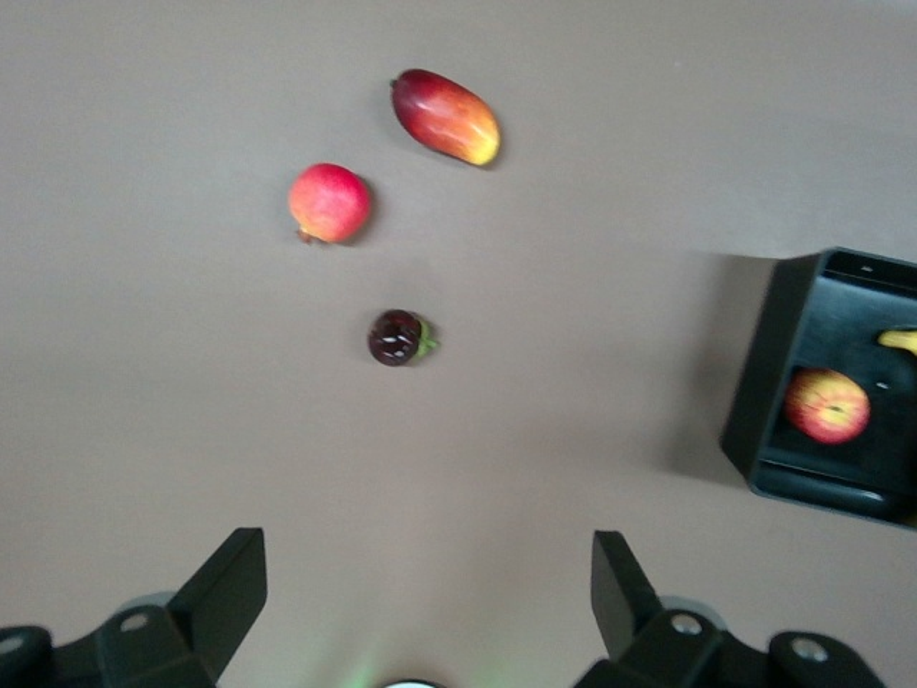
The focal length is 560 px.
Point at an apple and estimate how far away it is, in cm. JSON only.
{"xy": [827, 404], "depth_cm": 54.5}
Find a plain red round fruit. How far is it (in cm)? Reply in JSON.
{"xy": [330, 202], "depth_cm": 54.9}
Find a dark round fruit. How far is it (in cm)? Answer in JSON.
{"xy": [397, 337], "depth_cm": 58.3}
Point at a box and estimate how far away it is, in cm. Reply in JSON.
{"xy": [758, 387], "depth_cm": 56.3}
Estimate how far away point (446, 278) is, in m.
0.618
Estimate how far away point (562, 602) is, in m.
0.668
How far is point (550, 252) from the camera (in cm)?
60.6
